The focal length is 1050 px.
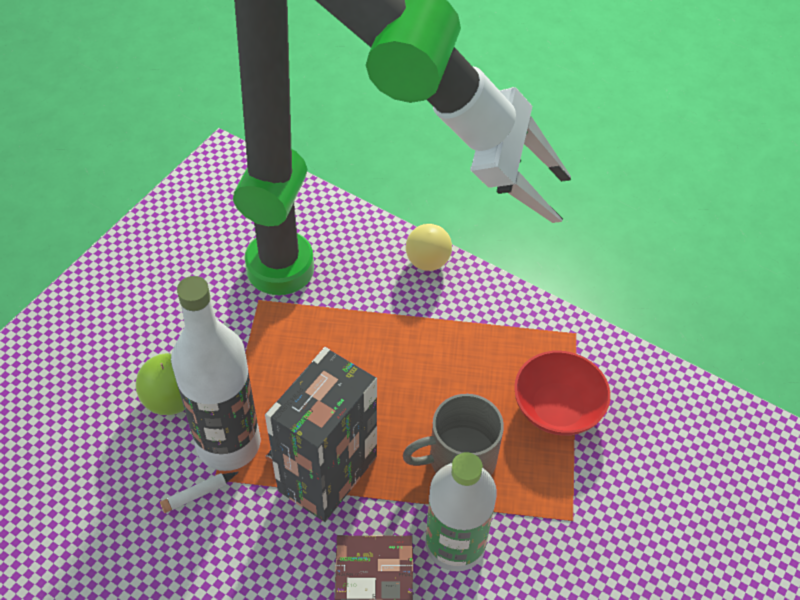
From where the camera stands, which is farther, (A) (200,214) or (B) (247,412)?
(A) (200,214)

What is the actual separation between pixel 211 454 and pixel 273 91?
41.3 centimetres

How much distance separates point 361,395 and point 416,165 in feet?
5.701

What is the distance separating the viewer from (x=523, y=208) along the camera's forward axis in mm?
2670

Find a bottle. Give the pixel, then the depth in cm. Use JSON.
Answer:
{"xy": [460, 513], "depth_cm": 104.5}

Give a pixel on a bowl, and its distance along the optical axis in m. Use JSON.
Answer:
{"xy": [562, 392], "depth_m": 1.285}

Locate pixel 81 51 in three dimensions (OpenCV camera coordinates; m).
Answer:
(-0.913, -0.712, 2.997)

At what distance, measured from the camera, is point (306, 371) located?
1.094 metres

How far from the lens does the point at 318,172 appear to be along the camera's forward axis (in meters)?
2.732

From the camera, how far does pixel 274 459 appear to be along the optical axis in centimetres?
113.6

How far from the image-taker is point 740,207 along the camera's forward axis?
105.76 inches

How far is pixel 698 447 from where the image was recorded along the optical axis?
1.249 meters

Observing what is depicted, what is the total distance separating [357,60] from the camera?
9.831 ft

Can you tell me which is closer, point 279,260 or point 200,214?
point 279,260

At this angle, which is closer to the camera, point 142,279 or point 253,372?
point 253,372

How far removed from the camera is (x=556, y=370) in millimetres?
1293

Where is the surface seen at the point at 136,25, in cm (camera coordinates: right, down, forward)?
(-77.4, -80.6, 307.0)

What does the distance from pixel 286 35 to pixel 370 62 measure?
179mm

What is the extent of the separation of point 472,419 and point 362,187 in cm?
154.1
